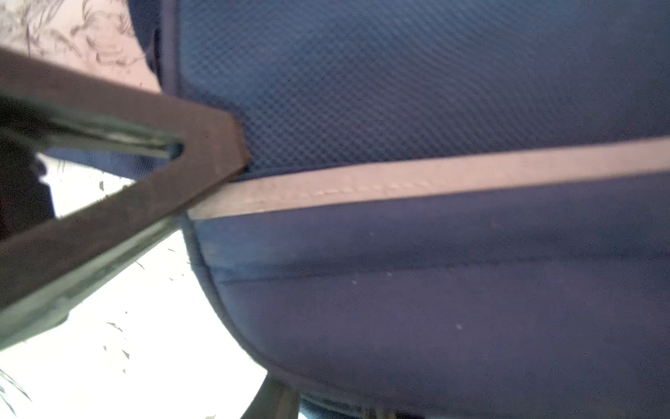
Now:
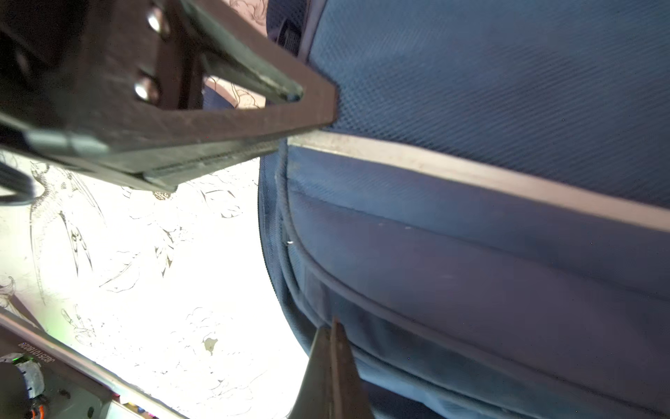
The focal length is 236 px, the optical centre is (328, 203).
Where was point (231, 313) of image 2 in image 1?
[221, 379]
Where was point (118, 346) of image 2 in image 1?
out of view
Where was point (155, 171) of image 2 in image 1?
moved
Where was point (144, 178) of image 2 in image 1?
moved
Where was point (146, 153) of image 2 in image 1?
moved
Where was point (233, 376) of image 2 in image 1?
out of view
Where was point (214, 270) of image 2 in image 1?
[184, 342]
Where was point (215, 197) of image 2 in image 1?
[155, 261]
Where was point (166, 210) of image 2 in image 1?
[100, 298]
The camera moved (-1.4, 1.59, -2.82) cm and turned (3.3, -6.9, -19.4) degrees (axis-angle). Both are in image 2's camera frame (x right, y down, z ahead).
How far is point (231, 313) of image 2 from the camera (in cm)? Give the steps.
Same point in image 1: (221, 379)
Lens distortion: small, but non-square pixels can throw off triangulation
Depth ≈ 23.2 cm
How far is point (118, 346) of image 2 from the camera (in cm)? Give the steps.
Same point in image 1: out of view, so can't triangulate
Depth ≈ 24.9 cm
